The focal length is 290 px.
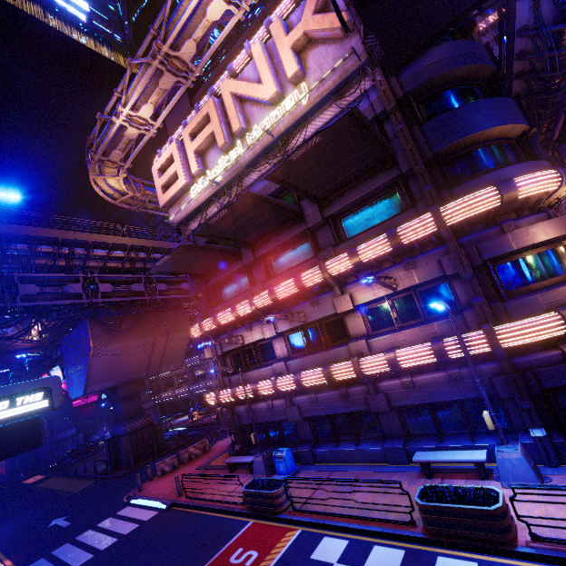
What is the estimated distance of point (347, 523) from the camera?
9756 mm

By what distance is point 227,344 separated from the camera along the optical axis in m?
19.2

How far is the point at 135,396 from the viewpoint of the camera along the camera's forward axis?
97.8ft

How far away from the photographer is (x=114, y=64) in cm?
6728

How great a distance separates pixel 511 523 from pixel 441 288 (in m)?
7.66

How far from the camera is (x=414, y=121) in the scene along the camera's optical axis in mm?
12513

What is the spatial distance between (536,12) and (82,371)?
1433 inches

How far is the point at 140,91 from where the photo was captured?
1816cm

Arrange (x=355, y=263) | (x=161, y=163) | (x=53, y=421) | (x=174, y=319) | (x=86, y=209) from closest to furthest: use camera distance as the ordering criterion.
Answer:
(x=355, y=263)
(x=161, y=163)
(x=174, y=319)
(x=53, y=421)
(x=86, y=209)

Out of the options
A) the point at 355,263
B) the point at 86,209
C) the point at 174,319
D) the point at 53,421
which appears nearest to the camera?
the point at 355,263

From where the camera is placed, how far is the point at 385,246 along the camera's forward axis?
12110 millimetres

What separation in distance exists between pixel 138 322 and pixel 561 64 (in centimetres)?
3384

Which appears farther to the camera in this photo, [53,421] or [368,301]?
[53,421]

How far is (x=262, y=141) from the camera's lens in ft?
51.8

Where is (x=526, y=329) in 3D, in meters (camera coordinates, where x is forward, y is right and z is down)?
(9.51, 7.95, 1.51)

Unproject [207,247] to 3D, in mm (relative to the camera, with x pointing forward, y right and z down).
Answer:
(16407, -4264, -1999)

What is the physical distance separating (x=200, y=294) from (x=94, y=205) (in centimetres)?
6736

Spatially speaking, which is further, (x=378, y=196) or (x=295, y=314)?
(x=295, y=314)

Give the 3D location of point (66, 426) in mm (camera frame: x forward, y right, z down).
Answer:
(45199, -33772, 22404)

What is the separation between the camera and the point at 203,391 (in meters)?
48.2

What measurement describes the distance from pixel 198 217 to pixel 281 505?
17198mm

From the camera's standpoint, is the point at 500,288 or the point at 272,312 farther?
the point at 272,312

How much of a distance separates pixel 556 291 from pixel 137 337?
3027 centimetres
